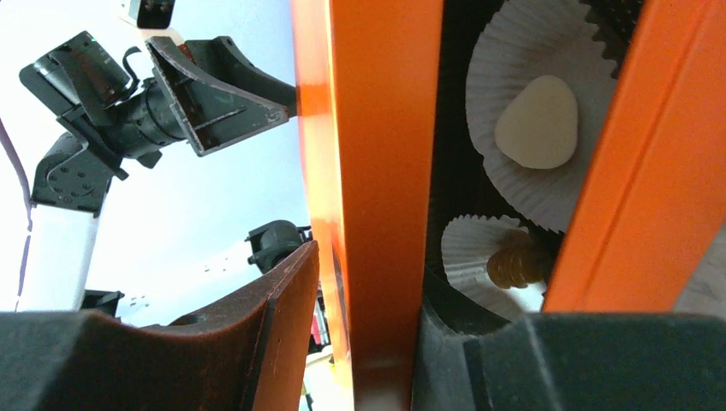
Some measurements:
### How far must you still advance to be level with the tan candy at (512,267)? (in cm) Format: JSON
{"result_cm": 1.4}

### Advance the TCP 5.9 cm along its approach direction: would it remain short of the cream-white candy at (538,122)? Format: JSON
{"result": false}

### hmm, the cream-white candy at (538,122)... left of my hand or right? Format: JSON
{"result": "right"}

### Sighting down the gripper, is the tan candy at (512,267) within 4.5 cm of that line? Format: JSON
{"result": false}

